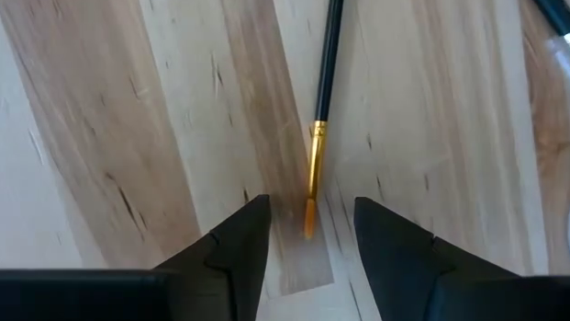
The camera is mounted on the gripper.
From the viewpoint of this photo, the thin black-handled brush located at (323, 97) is 0.099 m away.
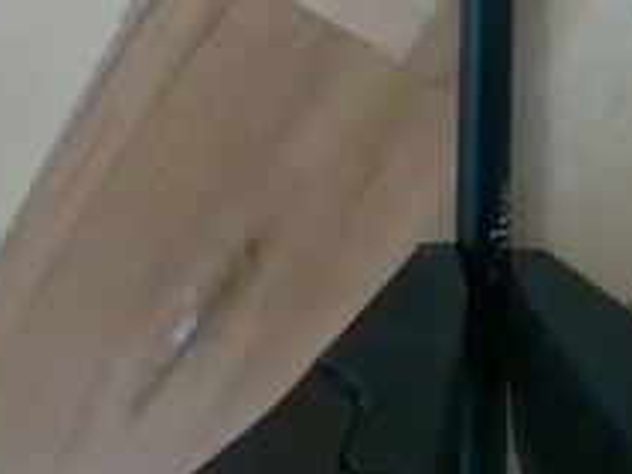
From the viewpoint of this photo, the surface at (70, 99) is 0.105 m away.
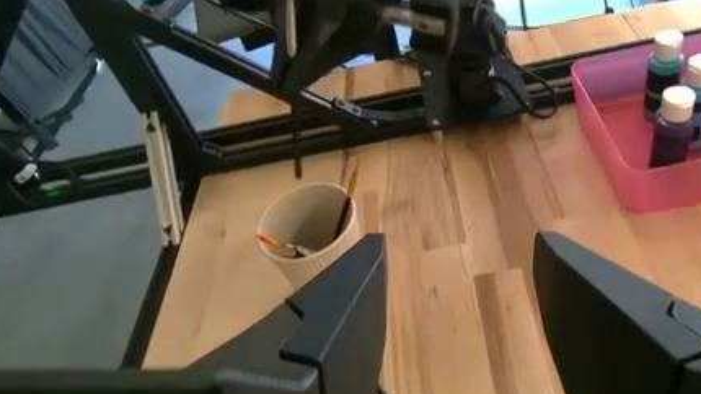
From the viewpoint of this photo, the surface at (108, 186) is 0.734 m away.
